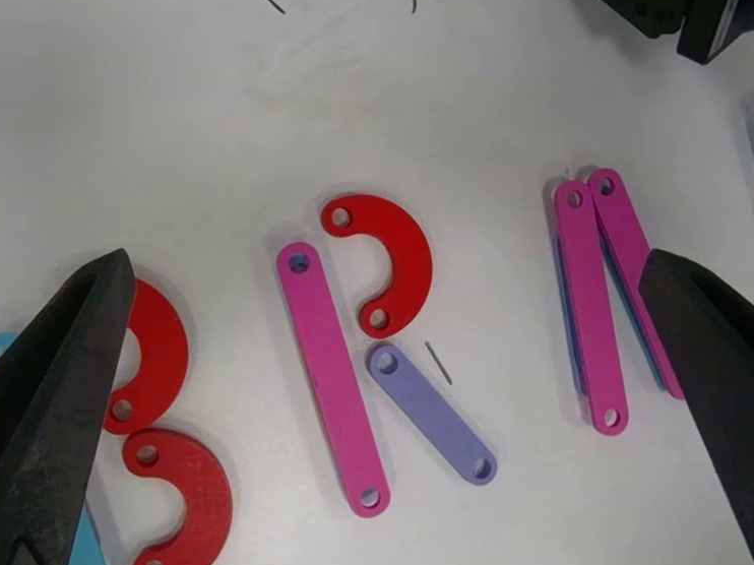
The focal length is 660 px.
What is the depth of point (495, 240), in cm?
32.9
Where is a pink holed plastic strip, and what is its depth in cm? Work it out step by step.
Position in the image: (331, 373)
Opposite edges: (292, 243), (375, 516)
Size in the image = √((375 - 292)² + (516 - 243)²) = 285 px
Real size ≈ 13.2 cm
Distance = focal length × real size / size in the image = 660 × 13.2 / 285 = 30.6 cm
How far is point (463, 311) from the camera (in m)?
0.33
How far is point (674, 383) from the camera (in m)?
0.34
